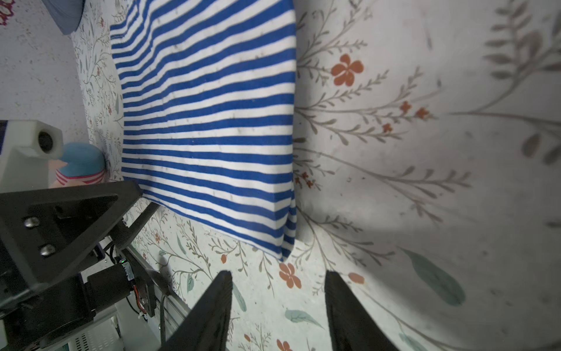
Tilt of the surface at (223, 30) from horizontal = 11 deg
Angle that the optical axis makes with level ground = 51 deg
